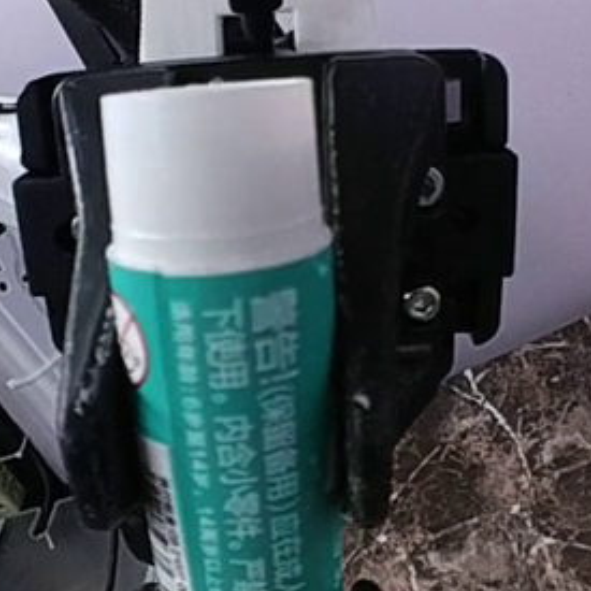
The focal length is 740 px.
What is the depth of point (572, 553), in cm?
42.4
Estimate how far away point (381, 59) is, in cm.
12.3
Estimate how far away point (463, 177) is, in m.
0.138
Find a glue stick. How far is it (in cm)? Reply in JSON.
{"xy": [220, 256], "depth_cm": 6.5}
